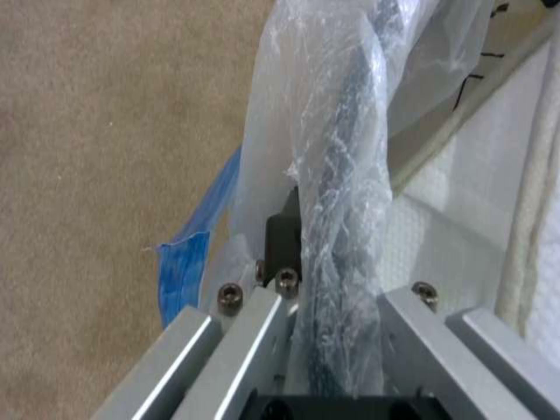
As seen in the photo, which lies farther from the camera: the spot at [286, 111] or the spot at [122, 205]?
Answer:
The spot at [122, 205].
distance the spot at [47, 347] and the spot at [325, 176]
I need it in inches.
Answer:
Around 18.0 in.
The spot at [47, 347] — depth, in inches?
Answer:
Around 15.1 in.
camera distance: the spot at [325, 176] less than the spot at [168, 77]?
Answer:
Yes.
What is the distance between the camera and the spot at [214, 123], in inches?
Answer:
Around 18.9 in.
